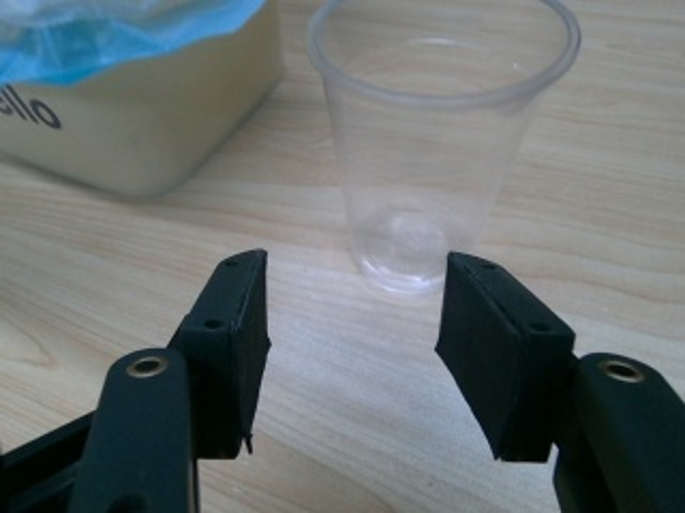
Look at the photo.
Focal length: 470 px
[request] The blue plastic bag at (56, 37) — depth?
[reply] roughly 13 cm
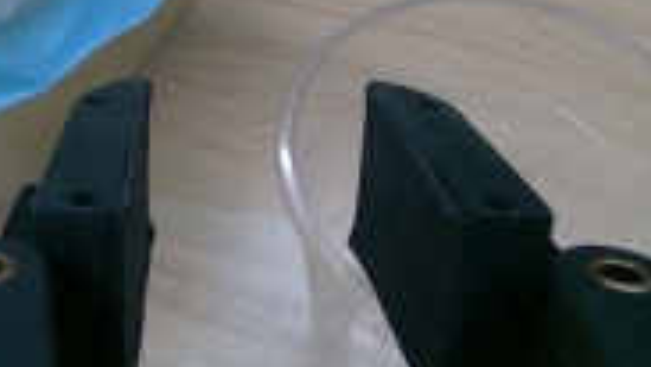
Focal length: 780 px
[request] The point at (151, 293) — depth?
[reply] roughly 21 cm
